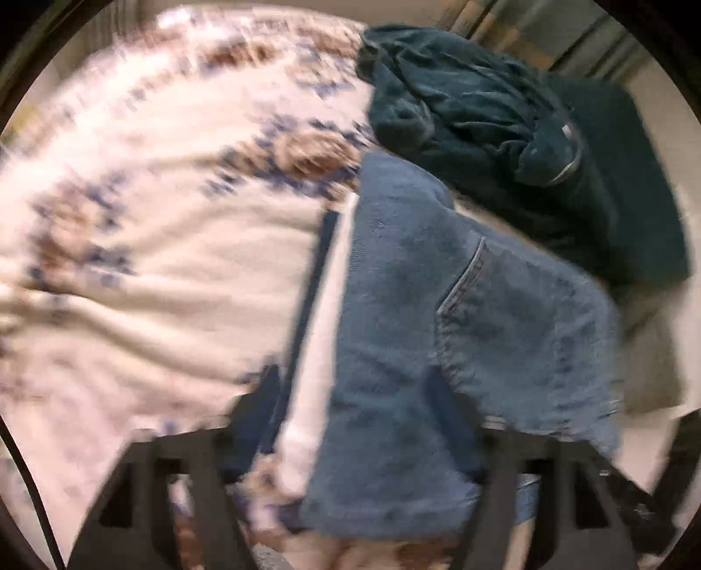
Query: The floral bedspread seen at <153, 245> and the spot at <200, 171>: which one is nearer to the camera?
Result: The floral bedspread seen at <153, 245> is closest.
